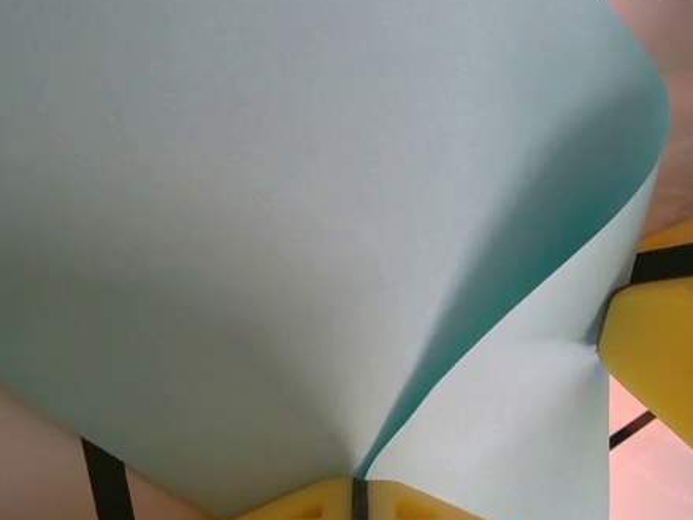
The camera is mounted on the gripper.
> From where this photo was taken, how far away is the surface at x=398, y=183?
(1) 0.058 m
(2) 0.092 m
(2)
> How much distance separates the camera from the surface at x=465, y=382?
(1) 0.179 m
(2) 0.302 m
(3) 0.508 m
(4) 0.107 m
(4)
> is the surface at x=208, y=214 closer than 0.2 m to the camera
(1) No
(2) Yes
(2)
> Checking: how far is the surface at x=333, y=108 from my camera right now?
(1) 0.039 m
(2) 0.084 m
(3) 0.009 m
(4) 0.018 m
(2)
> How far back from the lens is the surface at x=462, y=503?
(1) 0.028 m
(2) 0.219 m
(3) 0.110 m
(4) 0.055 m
(3)
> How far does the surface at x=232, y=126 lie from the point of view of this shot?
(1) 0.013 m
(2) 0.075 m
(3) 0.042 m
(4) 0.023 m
(2)
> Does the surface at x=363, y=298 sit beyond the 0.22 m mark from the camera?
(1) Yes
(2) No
(2)
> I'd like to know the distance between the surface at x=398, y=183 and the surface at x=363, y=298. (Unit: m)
0.018 m
